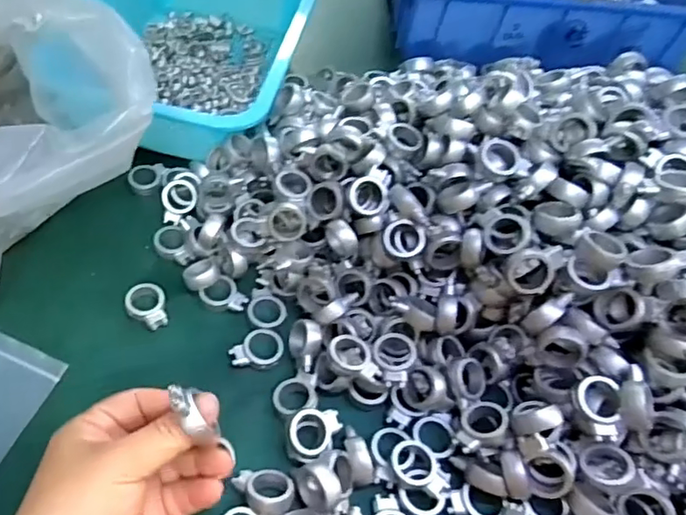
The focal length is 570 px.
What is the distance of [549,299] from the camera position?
1.203 feet

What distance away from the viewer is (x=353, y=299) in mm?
377

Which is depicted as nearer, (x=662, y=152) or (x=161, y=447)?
(x=161, y=447)

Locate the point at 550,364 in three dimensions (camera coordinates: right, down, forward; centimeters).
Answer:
(12.0, 6.4, 35.9)

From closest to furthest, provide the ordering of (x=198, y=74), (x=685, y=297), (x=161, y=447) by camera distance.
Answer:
(x=161, y=447)
(x=685, y=297)
(x=198, y=74)

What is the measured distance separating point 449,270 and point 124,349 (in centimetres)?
21.9

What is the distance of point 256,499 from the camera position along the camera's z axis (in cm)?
30.0

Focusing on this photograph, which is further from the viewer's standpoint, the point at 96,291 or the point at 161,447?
the point at 96,291

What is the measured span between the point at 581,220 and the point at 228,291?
8.92 inches

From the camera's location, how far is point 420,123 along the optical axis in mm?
419

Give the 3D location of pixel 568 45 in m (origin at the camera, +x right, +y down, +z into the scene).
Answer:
(0.216, -0.210, 0.605)

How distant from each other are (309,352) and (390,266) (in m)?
0.081

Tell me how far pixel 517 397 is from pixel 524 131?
0.170 metres

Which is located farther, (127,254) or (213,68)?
(213,68)

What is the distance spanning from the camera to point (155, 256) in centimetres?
39.6

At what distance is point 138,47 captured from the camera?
0.300 meters

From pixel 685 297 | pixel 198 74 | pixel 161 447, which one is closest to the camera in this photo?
pixel 161 447

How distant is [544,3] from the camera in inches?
21.83

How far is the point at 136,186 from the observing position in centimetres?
42.6

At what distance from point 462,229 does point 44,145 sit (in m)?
0.261

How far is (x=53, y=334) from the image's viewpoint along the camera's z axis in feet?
1.133

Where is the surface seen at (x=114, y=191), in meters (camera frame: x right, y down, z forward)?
(-0.181, -0.052, 0.422)

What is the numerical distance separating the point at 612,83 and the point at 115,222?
377 mm
